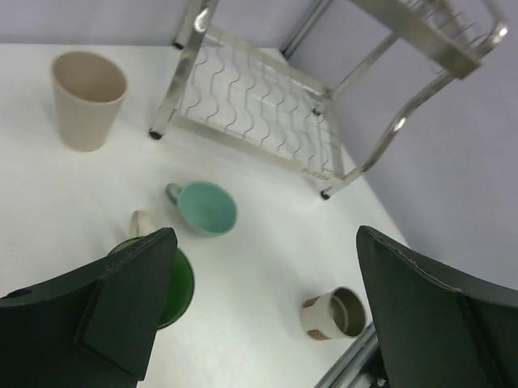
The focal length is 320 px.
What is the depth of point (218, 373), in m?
0.43
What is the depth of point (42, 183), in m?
0.43
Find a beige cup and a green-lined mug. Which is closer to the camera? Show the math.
Beige cup: pixel (89, 82), depth ≈ 43.7 cm
Green-lined mug: pixel (207, 208), depth ≈ 52.1 cm
Compare the depths: 43.7 < 52.1
Closer: beige cup
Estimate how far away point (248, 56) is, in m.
0.72
